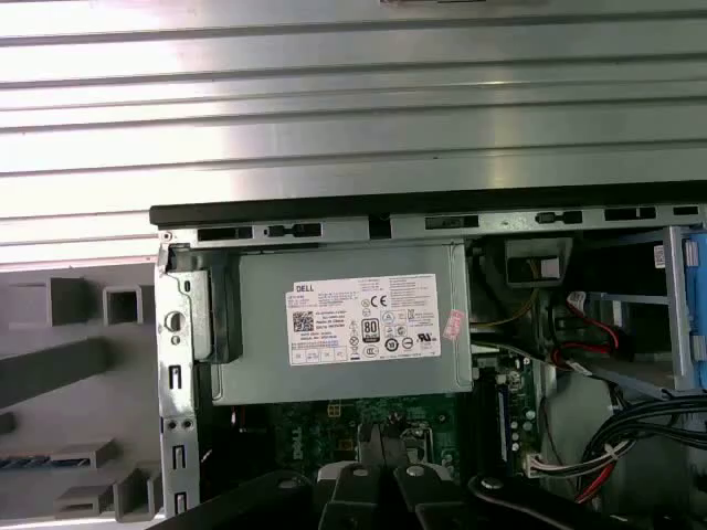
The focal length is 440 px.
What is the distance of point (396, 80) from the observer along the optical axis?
0.389 meters

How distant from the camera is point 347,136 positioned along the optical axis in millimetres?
387

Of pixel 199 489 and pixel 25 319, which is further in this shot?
pixel 25 319

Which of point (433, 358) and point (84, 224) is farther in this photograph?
point (84, 224)

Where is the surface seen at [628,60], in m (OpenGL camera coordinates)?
(0.251, 0.191, -0.392)

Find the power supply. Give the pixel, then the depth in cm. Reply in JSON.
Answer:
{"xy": [343, 320], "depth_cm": 22.4}

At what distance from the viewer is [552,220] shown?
0.217 m

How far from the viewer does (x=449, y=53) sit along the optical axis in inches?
15.35

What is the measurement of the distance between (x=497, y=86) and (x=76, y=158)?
379 mm

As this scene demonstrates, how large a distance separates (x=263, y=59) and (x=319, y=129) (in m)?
0.081

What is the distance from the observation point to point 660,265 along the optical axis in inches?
9.31

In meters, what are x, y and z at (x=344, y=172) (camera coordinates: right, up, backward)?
(-0.007, 0.086, -0.385)

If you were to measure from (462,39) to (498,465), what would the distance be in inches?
14.49

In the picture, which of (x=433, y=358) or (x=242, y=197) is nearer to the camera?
(x=433, y=358)

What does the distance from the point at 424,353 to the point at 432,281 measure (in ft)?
0.123

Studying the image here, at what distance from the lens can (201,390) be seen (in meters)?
0.214

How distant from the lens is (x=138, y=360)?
0.372m

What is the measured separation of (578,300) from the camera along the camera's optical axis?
0.310 metres
